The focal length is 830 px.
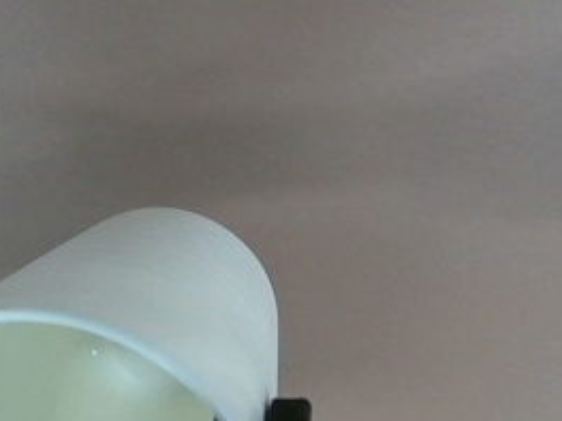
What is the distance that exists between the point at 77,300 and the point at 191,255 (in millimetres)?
41

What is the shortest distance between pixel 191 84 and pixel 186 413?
135 mm

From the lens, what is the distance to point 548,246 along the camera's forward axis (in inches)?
12.47

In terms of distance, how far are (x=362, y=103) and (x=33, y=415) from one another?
0.16 m

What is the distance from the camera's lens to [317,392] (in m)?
0.36

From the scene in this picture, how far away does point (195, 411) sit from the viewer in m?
0.21

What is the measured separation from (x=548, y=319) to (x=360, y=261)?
8.0cm

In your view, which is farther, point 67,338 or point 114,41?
point 114,41

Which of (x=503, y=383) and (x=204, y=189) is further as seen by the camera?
(x=503, y=383)

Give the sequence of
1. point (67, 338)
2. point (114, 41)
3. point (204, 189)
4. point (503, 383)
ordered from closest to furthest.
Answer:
point (67, 338) < point (114, 41) < point (204, 189) < point (503, 383)

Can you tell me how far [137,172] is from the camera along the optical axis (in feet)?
1.06

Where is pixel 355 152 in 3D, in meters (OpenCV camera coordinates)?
(0.028, -0.022, 0.307)

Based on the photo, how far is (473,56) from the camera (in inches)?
11.18

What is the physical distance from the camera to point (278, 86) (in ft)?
0.98

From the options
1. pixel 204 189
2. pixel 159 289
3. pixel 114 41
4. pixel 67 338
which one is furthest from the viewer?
pixel 204 189

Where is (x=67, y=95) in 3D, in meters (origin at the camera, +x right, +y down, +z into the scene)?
(-0.079, -0.043, 0.309)

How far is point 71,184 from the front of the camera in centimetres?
32.8

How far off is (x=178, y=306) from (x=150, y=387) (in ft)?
0.24

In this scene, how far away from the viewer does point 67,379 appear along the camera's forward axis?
20.2 centimetres

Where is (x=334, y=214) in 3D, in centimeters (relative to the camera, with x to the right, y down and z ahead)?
(2.1, 0.1, 32.0)

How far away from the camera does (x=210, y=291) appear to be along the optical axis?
0.16m

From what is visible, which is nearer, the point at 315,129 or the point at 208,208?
the point at 315,129

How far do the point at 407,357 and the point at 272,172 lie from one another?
100mm
